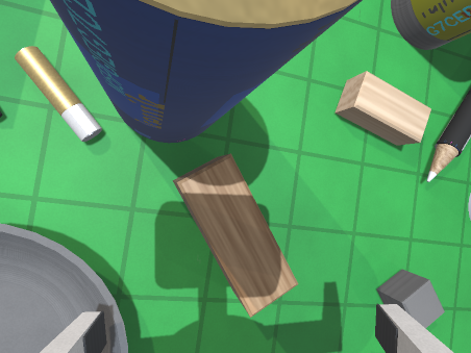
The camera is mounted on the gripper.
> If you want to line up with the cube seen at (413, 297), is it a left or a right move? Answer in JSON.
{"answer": "right"}
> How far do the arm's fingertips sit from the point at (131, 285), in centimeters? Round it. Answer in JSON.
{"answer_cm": 6}
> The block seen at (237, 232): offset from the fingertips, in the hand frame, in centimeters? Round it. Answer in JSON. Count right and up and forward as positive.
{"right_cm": 0, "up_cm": 3, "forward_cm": 2}
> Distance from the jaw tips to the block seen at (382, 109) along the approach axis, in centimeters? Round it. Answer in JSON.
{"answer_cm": 6}
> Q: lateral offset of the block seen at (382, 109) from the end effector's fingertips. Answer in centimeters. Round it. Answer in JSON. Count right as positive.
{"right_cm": 8}
